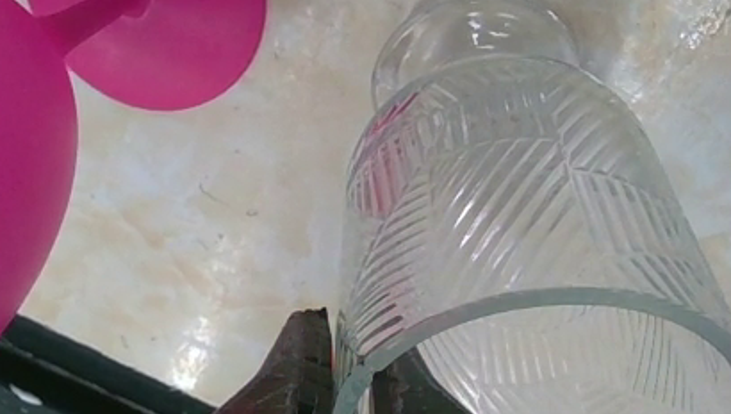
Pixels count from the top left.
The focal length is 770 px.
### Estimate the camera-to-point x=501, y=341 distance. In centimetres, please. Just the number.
15.9

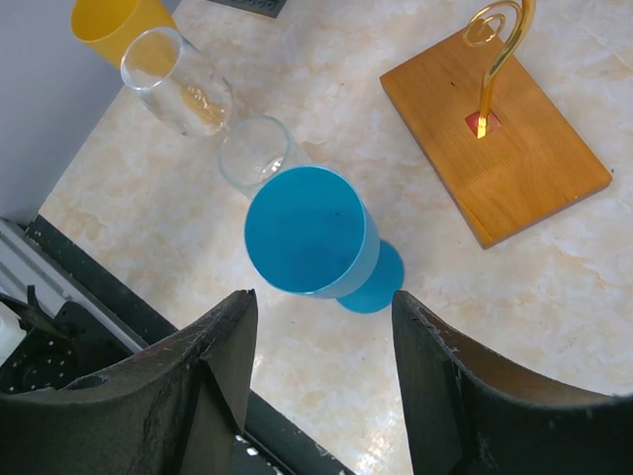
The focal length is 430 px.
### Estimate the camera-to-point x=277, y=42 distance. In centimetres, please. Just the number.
54.0

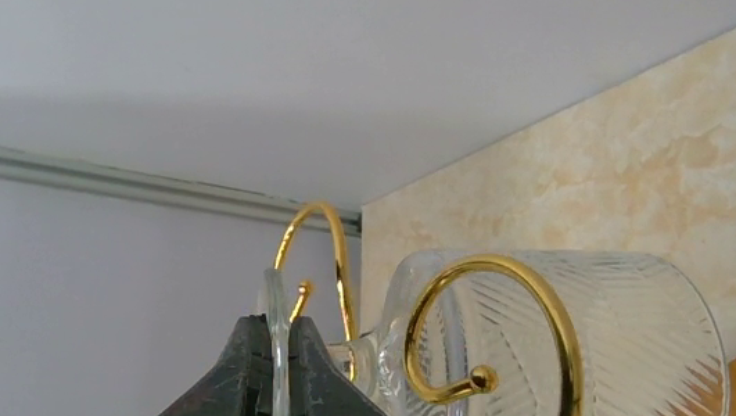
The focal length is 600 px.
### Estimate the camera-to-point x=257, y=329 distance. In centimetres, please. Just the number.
12.4

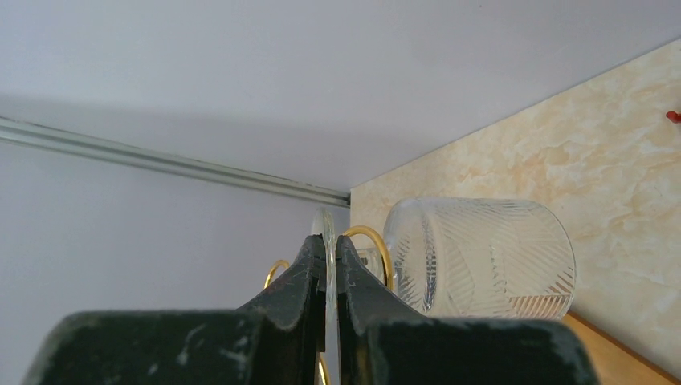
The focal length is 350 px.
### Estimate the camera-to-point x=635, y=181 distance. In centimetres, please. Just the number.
35.0

